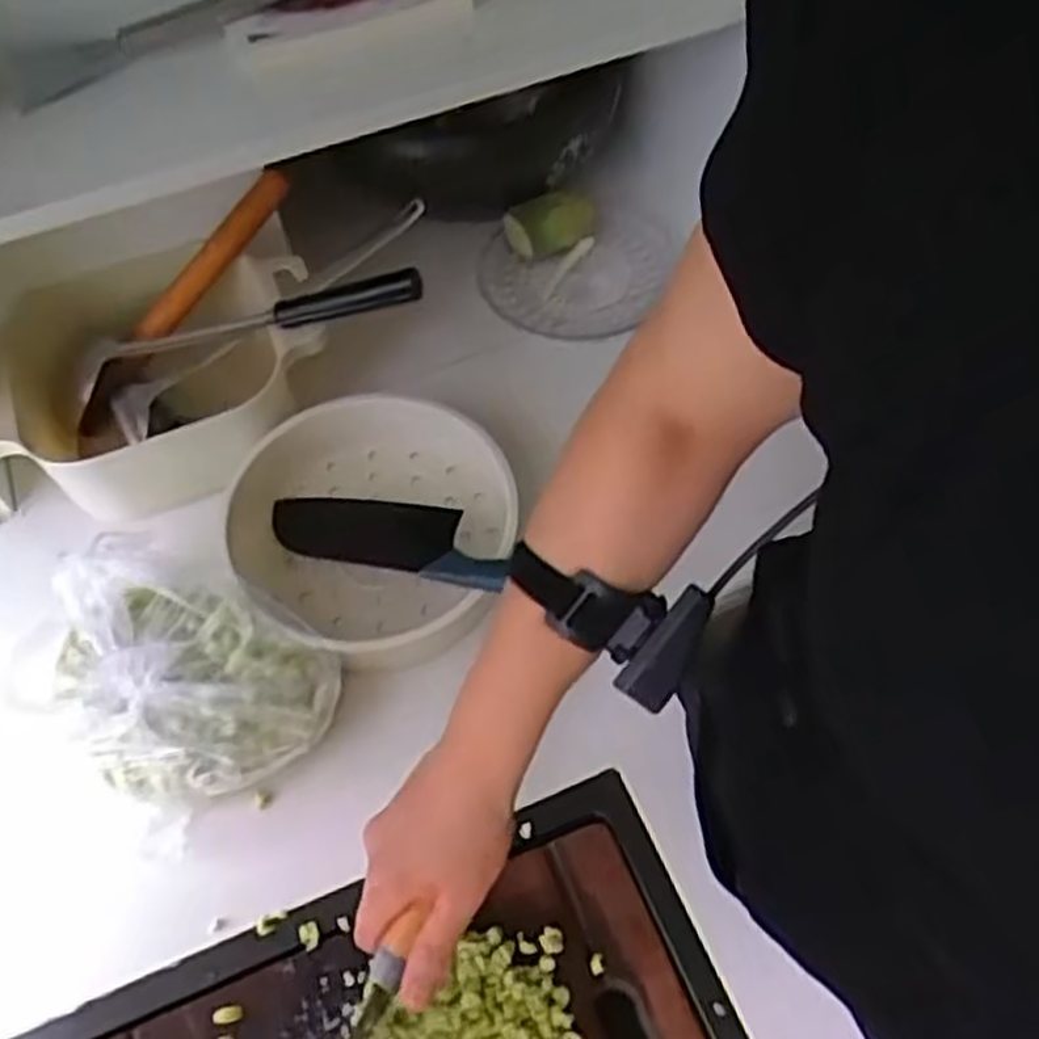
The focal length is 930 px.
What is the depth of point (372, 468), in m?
0.693
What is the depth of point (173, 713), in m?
0.582
